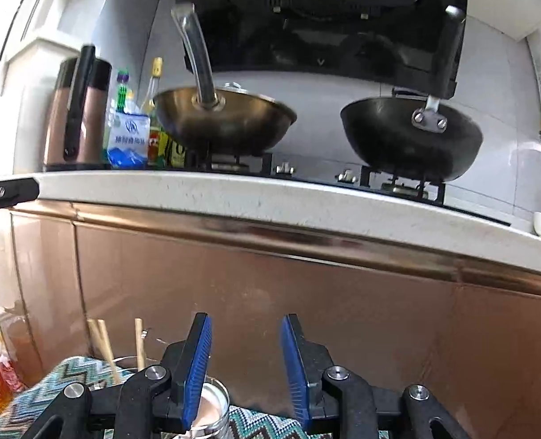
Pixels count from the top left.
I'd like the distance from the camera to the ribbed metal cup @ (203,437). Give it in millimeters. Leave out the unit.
194
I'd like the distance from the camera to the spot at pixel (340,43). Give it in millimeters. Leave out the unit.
686
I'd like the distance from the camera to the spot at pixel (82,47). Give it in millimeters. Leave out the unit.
350
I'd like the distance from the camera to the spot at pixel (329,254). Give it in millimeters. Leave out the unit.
297
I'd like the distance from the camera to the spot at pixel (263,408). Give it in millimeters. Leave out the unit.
345
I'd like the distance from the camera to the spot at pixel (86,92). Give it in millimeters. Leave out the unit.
387
